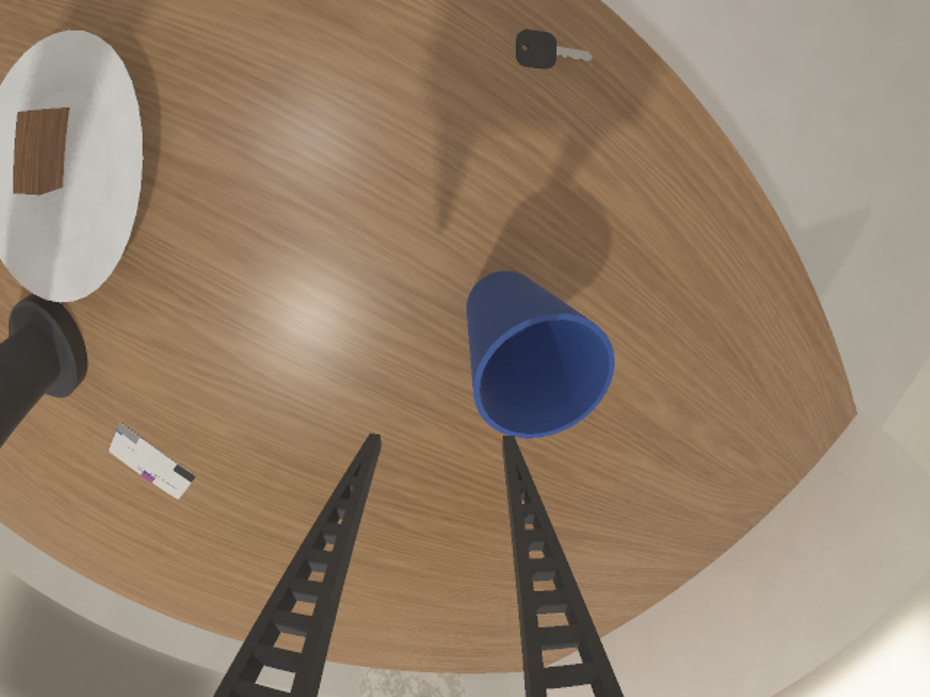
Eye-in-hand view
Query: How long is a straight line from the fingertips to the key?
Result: 211 millimeters.
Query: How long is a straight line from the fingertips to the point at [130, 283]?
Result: 238 millimeters.
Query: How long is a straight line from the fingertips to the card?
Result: 314 millimeters.
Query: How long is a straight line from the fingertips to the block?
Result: 296 millimeters.
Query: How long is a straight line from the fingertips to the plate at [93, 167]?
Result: 271 millimeters.
